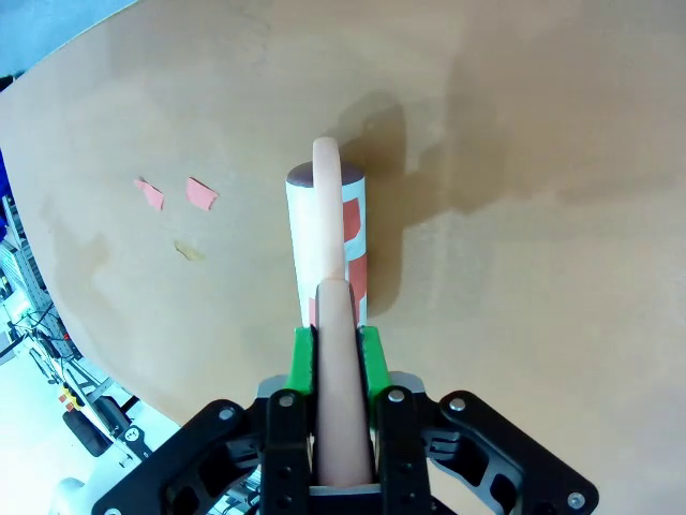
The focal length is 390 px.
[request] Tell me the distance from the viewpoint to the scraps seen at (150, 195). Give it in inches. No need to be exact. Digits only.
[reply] 12
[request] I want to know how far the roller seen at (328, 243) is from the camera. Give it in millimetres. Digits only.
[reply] 167
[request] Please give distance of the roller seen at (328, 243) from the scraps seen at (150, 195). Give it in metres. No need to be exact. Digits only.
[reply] 0.23
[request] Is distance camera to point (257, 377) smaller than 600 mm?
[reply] yes
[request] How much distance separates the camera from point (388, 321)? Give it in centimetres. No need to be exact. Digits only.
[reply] 25
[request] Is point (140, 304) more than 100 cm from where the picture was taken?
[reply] no
